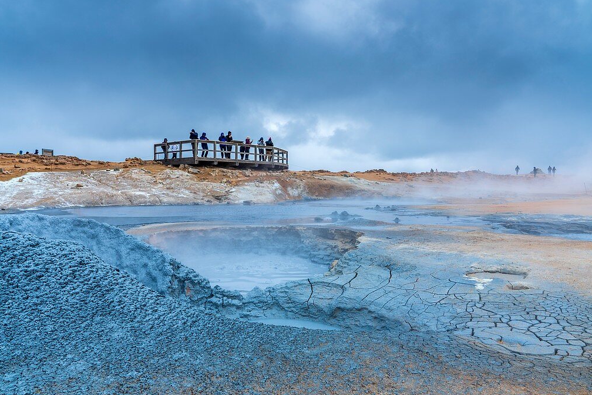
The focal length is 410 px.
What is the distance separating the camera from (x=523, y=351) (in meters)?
3.04

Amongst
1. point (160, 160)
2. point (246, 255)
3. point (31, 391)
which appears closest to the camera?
point (31, 391)

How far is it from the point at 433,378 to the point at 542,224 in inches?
389

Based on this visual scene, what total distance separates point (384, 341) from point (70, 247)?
10.6 ft

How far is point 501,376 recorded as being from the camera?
2.68 metres

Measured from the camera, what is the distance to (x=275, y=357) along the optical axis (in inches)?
117

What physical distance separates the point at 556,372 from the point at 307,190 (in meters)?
23.9

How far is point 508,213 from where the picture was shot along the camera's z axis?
1456cm

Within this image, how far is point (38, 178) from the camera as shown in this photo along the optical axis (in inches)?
732

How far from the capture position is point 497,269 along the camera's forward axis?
17.1 ft

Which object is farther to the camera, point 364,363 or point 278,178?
point 278,178

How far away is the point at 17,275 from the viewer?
12.1ft

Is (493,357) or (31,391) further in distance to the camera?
(493,357)

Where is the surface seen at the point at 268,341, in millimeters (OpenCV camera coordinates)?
(-225, 1159, 3288)

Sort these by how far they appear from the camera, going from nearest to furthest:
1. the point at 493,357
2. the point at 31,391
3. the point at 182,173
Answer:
1. the point at 31,391
2. the point at 493,357
3. the point at 182,173

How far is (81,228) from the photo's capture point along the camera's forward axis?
5058 millimetres

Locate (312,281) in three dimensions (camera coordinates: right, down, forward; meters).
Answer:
(0.19, 1.01, 4.91)

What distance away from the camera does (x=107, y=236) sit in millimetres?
5008

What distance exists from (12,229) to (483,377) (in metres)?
4.81

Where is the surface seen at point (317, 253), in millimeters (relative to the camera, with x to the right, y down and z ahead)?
(429, 1127, 8206)

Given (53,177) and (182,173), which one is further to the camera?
(182,173)

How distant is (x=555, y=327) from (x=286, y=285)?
8.81 feet

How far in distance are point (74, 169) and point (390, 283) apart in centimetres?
2225
